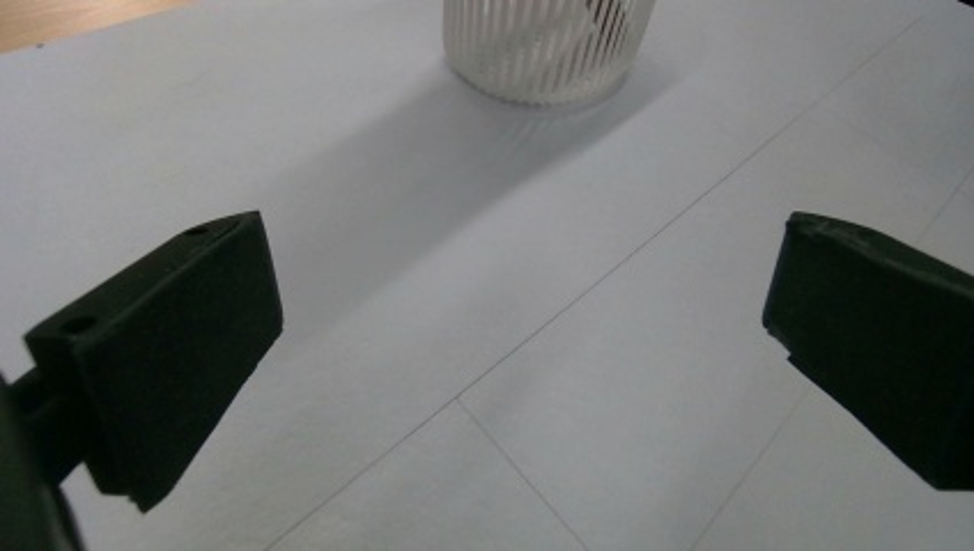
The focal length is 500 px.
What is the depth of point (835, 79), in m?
0.338
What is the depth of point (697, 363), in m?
0.209
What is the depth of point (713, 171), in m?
0.275
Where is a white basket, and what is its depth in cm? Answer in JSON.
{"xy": [543, 51], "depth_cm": 25.4}
